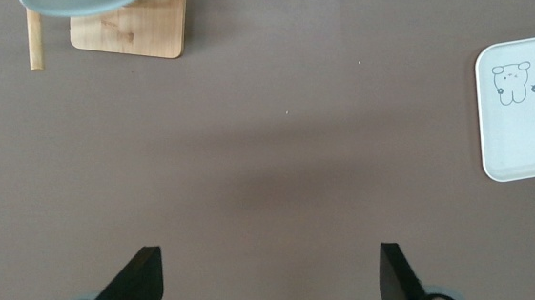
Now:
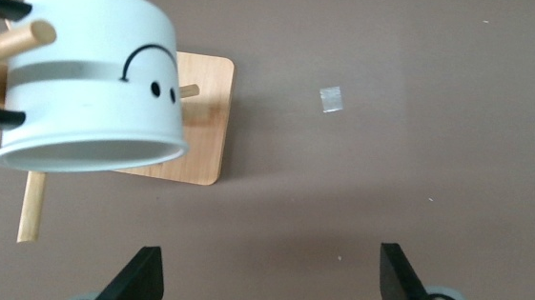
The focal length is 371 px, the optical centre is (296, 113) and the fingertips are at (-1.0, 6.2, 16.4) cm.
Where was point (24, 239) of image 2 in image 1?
[35, 68]
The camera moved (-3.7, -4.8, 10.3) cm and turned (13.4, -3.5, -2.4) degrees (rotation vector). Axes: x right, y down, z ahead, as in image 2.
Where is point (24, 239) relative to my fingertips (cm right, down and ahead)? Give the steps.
In image 1: (35, 68)
Lens distortion: small
Corrected for the turn = (35, 68) rotated by (-13.4, 3.5, 2.4) degrees = (69, 145)
Parallax in y = 145 − 239 = -94 px
Pixels from centre = 145 − 113 = 32 px
Depth = (focal length × move down − pixels from centre × move ahead) / parallax = (371 × (-4.8) − 32 × 10.3) / (-94) = (-1780.8 − 329.6) / (-94) = -2110.4 / (-94) = 22.5 cm
Right of the camera ≈ -16.8 cm
Down from the camera ≈ 7.7 cm
From the fingertips = (right, down, depth) − fingertips = (-16.8, 7.7, 22.5) − (-1.0, 6.2, 16.4) = (-15.8, 1.5, 6.1) cm
Between the fingers? no
